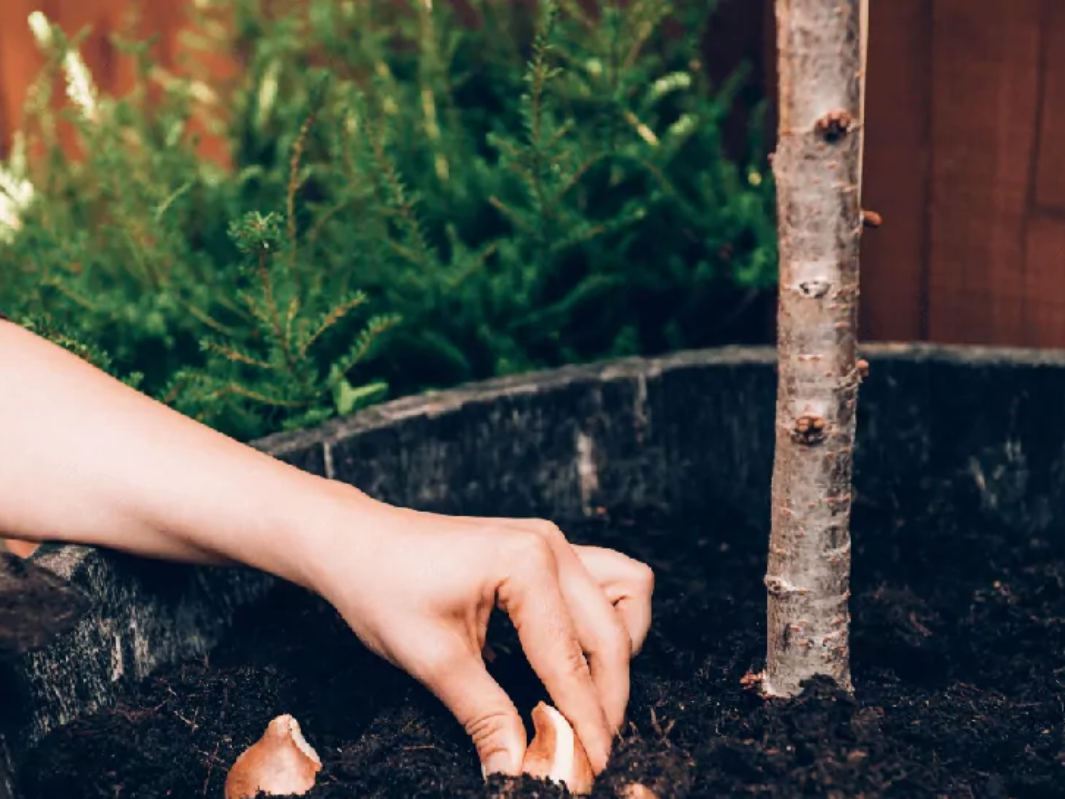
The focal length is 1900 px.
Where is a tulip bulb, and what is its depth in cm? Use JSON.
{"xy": [275, 764], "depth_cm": 77.0}
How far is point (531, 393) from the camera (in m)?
1.001
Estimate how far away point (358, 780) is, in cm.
77.0
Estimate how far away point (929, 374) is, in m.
0.992
